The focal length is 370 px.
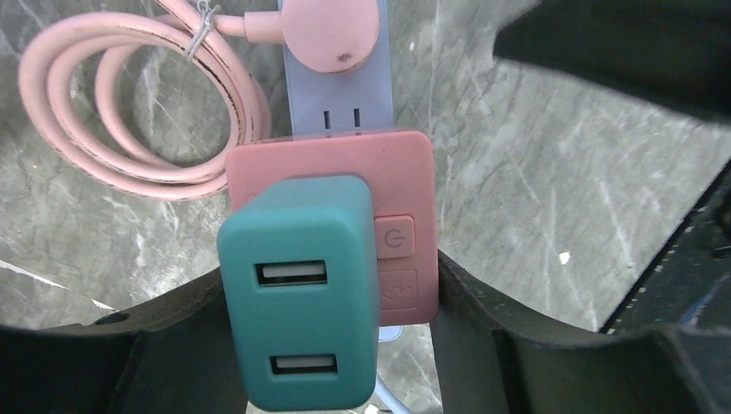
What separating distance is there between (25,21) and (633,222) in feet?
1.241

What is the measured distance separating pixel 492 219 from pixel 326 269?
0.626 feet

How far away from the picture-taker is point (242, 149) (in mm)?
101

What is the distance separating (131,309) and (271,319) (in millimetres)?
33

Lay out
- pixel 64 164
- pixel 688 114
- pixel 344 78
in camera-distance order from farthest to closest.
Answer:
pixel 64 164, pixel 344 78, pixel 688 114

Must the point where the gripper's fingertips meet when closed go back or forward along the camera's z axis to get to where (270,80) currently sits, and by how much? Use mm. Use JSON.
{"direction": "forward", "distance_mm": 43}

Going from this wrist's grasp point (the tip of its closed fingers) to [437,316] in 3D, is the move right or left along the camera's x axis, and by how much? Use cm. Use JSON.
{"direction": "right", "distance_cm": 3.0}

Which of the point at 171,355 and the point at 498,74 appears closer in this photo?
the point at 171,355

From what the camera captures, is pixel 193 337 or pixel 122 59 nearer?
pixel 193 337

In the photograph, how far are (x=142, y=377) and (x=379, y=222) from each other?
0.064 m

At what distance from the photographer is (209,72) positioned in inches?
5.91

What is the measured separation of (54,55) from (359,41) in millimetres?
121

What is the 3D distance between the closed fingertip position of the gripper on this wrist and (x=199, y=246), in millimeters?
101

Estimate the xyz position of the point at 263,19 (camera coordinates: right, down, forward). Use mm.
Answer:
(-38, -71, 138)

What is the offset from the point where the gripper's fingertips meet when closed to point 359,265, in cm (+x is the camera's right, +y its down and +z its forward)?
(0.5, -0.6, -7.0)

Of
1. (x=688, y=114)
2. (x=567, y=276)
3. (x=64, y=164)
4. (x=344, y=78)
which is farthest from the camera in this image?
(x=567, y=276)

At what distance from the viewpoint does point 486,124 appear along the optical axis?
0.227m

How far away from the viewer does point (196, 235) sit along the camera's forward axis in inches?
7.95

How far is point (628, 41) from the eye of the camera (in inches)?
4.62

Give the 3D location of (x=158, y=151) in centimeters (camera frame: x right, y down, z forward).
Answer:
(-10.5, -2.9, 18.8)

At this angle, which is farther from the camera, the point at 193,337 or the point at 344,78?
the point at 344,78

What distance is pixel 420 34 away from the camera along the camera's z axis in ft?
0.672

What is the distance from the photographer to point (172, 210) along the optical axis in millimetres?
196

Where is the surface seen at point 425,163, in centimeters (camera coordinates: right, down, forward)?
(1.7, -1.3, 10.4)

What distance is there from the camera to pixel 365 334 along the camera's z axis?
8.3 cm

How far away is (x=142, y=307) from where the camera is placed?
85 mm
